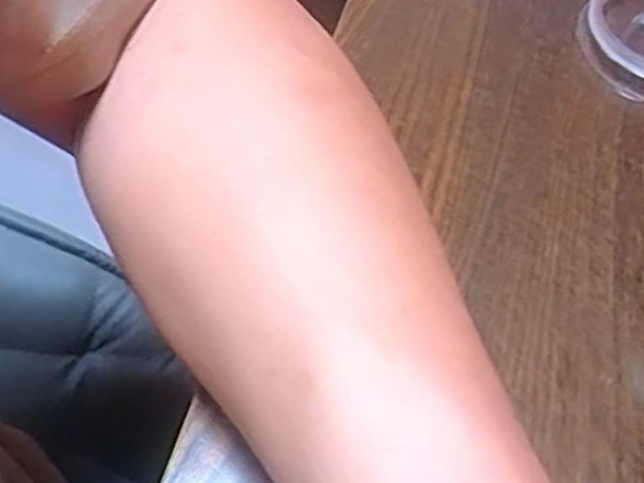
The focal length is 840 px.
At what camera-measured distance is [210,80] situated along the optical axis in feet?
0.788

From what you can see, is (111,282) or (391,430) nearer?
(391,430)

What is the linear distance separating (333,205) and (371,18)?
0.193 meters

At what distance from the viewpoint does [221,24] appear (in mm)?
253

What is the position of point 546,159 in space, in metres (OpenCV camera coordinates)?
(0.088, -0.032, 0.324)

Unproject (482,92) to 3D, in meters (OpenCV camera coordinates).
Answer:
(0.068, -0.063, 0.349)

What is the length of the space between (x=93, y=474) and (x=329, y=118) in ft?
1.127

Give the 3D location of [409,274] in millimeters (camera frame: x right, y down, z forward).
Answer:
(22, 8, 208)

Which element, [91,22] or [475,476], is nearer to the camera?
[475,476]

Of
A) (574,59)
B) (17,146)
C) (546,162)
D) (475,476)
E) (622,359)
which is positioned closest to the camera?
(475,476)

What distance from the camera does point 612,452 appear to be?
24.7cm

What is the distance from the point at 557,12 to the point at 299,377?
26.0 cm

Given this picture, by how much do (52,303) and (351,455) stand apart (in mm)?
393

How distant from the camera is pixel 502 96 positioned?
34.8 centimetres

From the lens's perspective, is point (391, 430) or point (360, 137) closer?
point (391, 430)

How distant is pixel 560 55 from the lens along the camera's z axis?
1.182 feet

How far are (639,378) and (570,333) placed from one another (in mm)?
25

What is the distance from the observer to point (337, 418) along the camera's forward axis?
180 millimetres

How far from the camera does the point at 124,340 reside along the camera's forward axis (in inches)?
20.93

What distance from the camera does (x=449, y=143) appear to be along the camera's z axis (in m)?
0.329

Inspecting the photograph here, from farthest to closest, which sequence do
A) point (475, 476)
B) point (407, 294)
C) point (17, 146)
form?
point (17, 146)
point (407, 294)
point (475, 476)

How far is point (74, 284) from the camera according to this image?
529 millimetres

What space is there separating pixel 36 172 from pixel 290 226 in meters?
0.365
